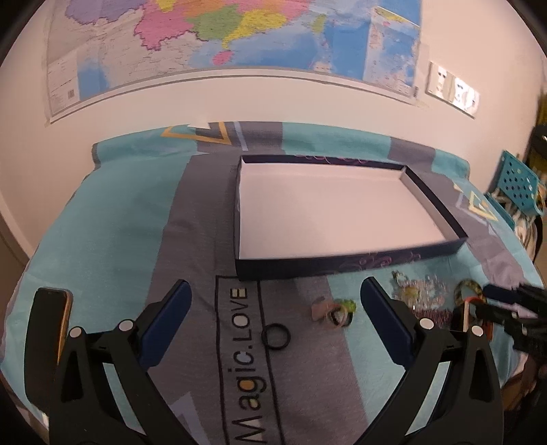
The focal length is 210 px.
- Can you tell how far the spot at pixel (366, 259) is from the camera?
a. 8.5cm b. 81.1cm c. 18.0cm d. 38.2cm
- c. 18.0cm
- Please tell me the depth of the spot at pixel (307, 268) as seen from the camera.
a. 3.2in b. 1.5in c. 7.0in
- c. 7.0in
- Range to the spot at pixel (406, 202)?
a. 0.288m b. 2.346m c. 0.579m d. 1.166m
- a. 0.288m
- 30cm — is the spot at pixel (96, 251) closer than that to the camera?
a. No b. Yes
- b. Yes
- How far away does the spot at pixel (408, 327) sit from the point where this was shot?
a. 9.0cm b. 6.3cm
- b. 6.3cm
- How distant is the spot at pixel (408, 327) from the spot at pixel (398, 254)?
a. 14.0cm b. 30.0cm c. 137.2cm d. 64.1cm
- a. 14.0cm
